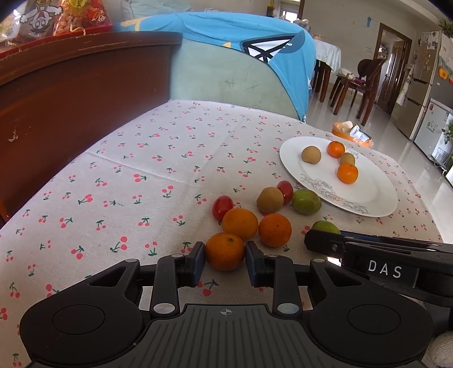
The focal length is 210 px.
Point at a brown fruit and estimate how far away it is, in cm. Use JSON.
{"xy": [269, 199], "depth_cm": 20.6}
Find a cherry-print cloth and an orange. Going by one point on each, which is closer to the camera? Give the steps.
Cherry-print cloth: pixel (142, 158), depth ≈ 25.5 cm
Orange: pixel (225, 250), depth ≈ 13.8 cm
Compare the depths: 13.8 < 25.5
Closer to the camera: orange
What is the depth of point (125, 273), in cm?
8.0
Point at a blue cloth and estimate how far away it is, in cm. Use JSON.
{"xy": [227, 36], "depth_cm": 35.2}
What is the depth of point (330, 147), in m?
0.326
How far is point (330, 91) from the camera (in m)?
2.529
